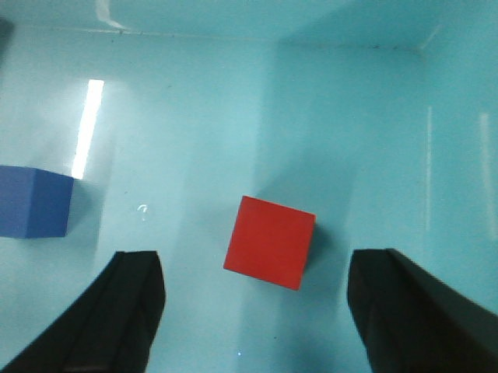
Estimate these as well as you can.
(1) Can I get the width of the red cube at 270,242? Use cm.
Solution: about 3.5 centimeters
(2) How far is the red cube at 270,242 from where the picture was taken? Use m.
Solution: about 0.177 meters
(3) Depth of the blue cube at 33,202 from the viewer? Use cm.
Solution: about 19.2 centimeters
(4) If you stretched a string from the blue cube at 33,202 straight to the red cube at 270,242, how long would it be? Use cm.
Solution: about 11.8 centimeters
